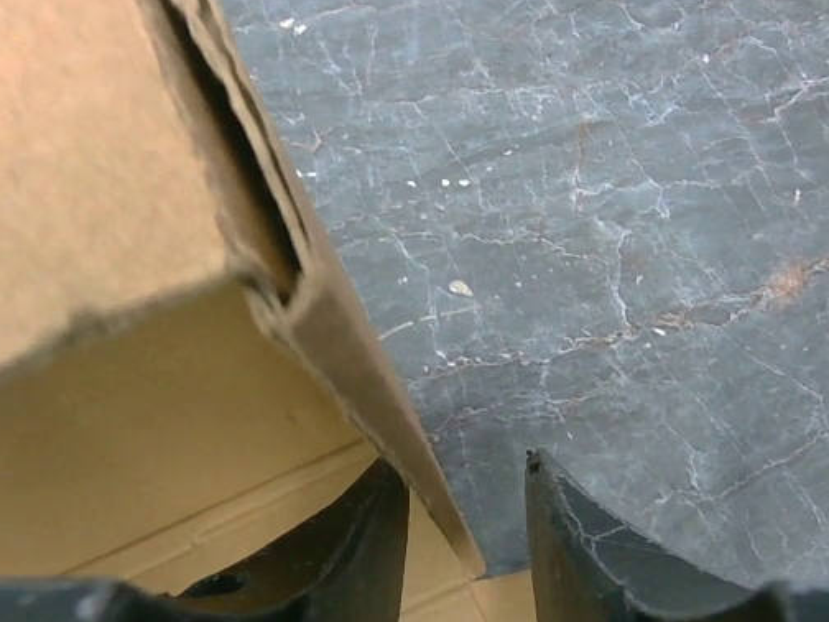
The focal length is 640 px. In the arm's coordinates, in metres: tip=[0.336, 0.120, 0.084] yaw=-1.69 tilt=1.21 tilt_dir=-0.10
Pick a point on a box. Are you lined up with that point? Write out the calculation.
Box: pixel (171, 382)
Spot straight below the gripper: (480, 509)
Gap right in the image ≈ -0.097 m
Gap up in the image ≈ 0.036 m
Image right, in the arm's axes = (cos(yaw), sin(yaw)) = (cos(-1.69), sin(-1.69)) = (-0.119, -0.993)
Image up, in the arm's axes = (-sin(yaw), cos(yaw)) = (0.993, -0.119)
Move = gap right × image right + gap up × image up = -0.097 × (-0.119, -0.993) + 0.036 × (0.993, -0.119) = (0.047, 0.092) m
Target = tip + move = (0.336, 0.120) + (0.047, 0.092) = (0.383, 0.212) m
Distance to move = √(0.047² + 0.092²) = 0.103 m
Lined up (within 0.02 m)? 0.103 ≥ 0.02, so no
